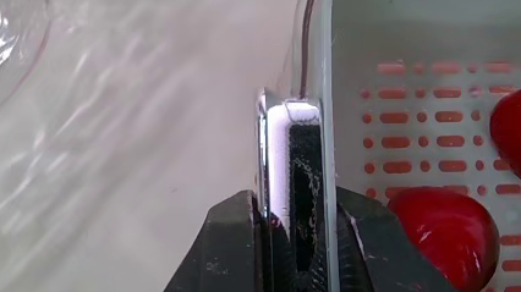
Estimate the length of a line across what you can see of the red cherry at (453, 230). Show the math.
Physical size ≈ 3.2 cm
Opposite edges: (411, 188), (494, 271)
Size in pixels = √((494 − 411)² + (271 − 188)²) = 117 px
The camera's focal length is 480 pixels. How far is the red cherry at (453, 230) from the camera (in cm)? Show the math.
Depth = focal length × physical size / size in pixels = 480 × 3.2 / 117 = 13.1 cm
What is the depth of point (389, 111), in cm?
15.6
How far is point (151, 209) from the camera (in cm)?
16.4
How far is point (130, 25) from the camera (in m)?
0.167
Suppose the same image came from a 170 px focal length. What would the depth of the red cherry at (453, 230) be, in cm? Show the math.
Depth = focal length × physical size / size in pixels = 170 × 3.2 / 117 = 4.6 cm
